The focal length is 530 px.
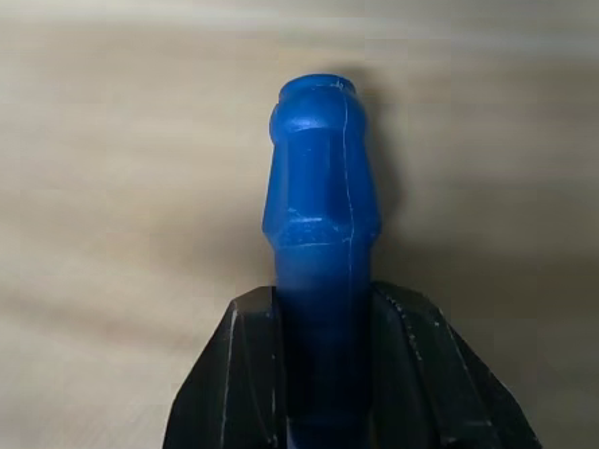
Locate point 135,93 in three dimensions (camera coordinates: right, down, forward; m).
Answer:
(-0.039, -0.031, 0.126)

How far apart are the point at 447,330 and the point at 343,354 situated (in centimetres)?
1.9

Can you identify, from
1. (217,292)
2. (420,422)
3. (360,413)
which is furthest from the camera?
(217,292)

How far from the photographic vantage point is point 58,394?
108 mm

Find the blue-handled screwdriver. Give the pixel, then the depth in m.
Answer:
(321, 199), 0.092 m

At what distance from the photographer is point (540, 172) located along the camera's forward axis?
110mm

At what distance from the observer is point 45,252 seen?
11.7 cm

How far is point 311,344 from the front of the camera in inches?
3.54

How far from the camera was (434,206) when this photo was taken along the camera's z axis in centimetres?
11.2

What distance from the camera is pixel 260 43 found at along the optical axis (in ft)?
0.413

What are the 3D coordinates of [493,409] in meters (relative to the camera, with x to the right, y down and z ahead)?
(0.025, 0.024, 0.067)

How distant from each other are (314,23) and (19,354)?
0.327ft

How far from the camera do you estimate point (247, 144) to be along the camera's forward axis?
120 mm

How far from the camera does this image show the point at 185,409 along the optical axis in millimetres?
67

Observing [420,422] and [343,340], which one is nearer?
[420,422]

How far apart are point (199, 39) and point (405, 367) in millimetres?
93

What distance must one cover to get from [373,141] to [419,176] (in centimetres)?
1.3

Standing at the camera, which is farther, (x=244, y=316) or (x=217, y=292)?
(x=217, y=292)
